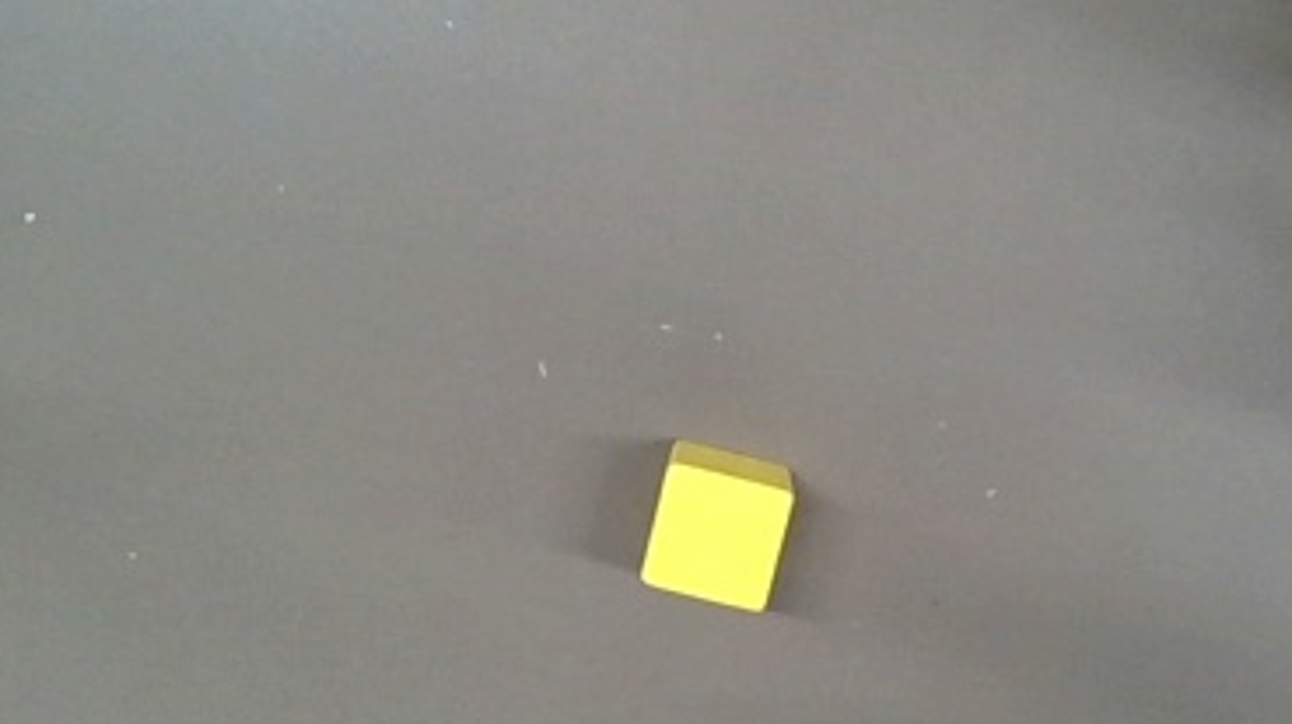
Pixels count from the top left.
At which pixel can you see a yellow block, and how far away, in cm? Don't guess: give 'N/A' if it isn't shown.
Answer: (723, 529), 53 cm
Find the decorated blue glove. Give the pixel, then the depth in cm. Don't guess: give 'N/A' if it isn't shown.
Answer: N/A
